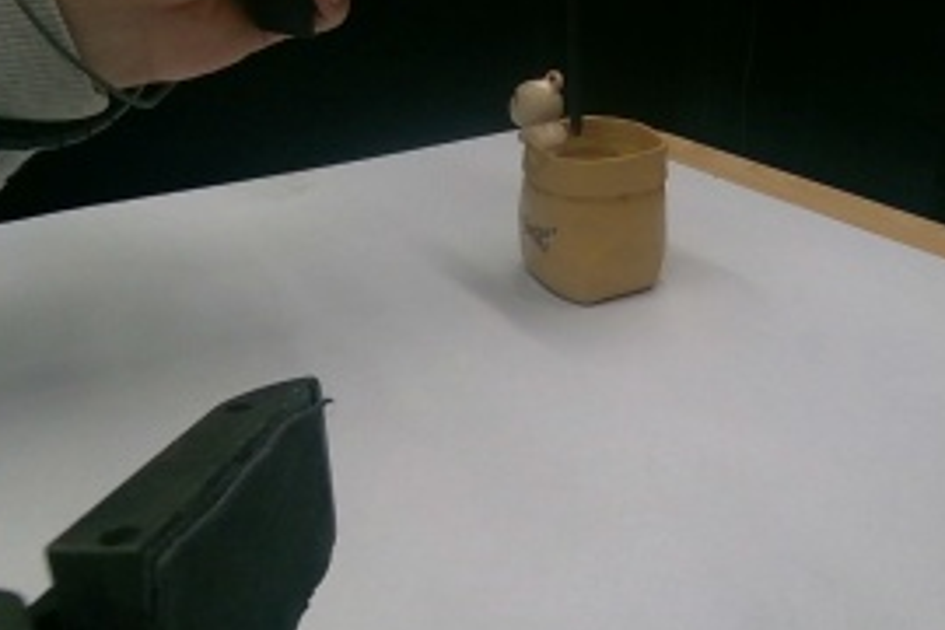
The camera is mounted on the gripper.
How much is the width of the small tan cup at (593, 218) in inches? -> Just about 2.9 inches.
